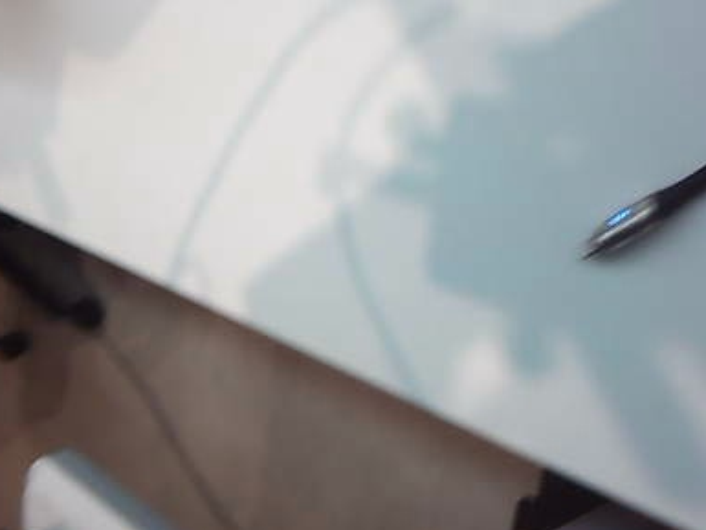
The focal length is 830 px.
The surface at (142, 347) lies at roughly 1709 millimetres from the camera.
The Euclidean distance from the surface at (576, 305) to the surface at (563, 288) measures 7 millimetres.
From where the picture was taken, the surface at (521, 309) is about 286 millimetres away.
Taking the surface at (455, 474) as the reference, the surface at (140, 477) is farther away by 532 millimetres.
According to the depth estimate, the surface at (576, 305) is 273 millimetres from the camera.
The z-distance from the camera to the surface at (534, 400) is 288 millimetres.
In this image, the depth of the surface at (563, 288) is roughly 275 millimetres.
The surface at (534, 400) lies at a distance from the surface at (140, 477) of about 1629 millimetres.
